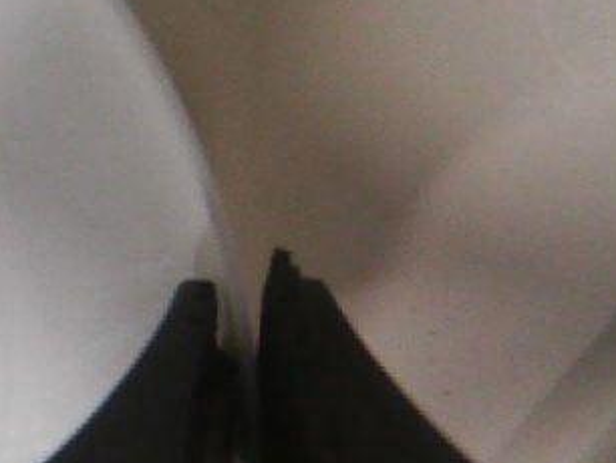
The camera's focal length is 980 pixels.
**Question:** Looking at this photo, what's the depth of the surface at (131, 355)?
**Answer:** Roughly 14.3 cm from the viewpoint.

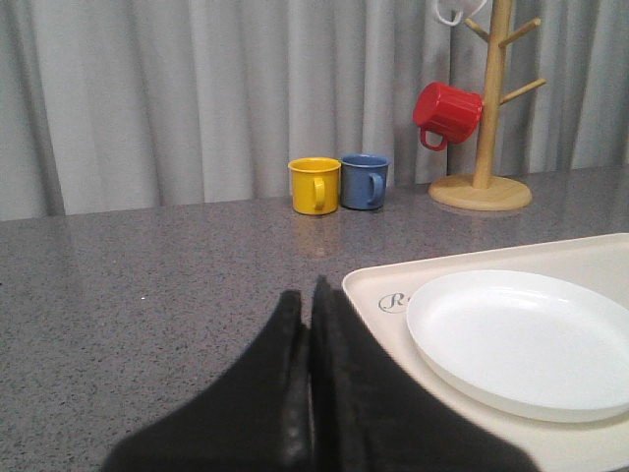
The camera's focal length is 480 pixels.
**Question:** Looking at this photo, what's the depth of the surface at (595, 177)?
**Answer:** Roughly 84.4 cm from the viewpoint.

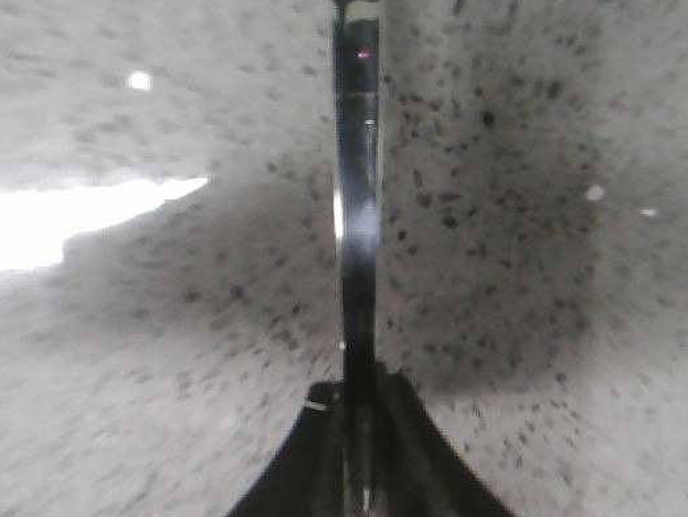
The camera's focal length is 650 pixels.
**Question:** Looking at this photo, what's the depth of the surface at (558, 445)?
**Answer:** Roughly 15.0 cm from the viewpoint.

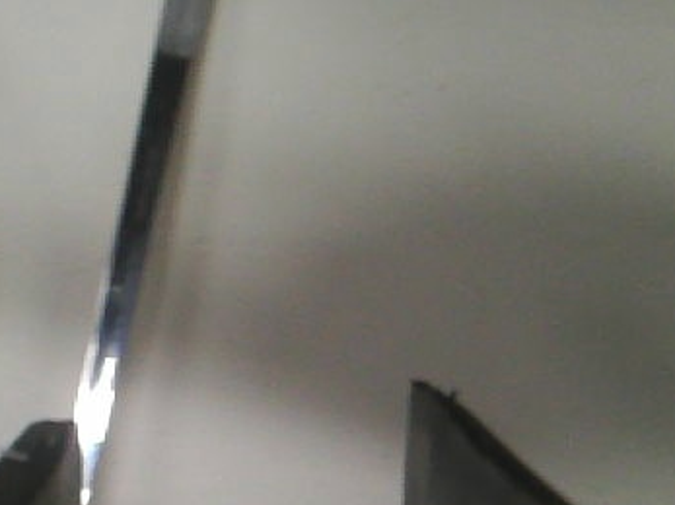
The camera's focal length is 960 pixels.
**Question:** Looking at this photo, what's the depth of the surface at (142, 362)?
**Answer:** Roughly 19.2 cm from the viewpoint.

